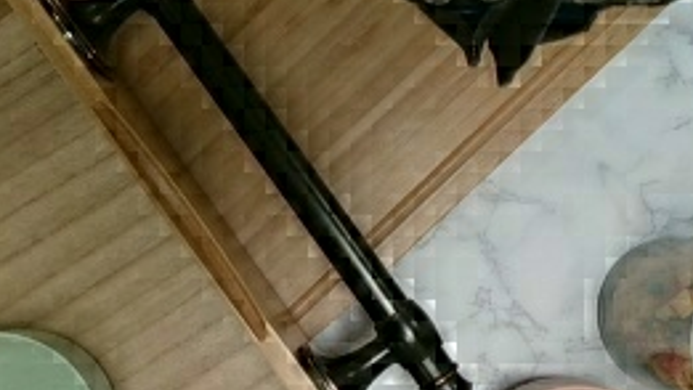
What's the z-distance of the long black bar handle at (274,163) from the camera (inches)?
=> Estimated at 16.4 in.
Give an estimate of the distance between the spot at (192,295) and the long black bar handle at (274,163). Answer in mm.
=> Best guess: 106 mm.
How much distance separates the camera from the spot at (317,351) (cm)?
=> Around 48.7 cm.
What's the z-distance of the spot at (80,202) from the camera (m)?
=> 0.471 m, roughly.
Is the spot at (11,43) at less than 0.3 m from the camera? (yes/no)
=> no
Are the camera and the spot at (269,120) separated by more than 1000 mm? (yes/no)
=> no
